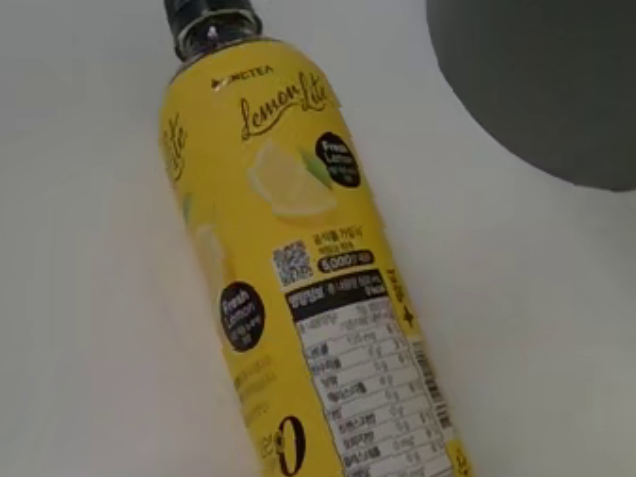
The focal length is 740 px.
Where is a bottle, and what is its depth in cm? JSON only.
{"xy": [340, 400], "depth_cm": 21.0}
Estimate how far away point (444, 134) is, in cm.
31.6
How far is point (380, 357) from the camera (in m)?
0.214
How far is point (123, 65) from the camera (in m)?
0.291
